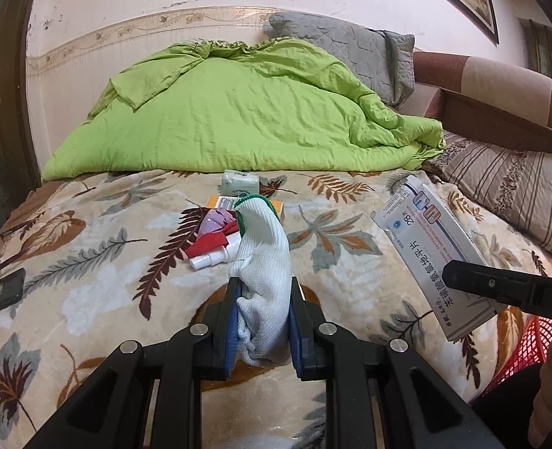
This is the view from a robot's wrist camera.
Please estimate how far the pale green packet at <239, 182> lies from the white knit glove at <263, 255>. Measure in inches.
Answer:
8.6
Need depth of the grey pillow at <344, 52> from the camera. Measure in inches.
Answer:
27.9
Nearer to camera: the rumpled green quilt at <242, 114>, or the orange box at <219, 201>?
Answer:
orange box
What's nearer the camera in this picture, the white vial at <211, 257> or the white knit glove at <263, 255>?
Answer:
white knit glove
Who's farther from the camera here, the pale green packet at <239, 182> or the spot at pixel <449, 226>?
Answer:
pale green packet at <239, 182>
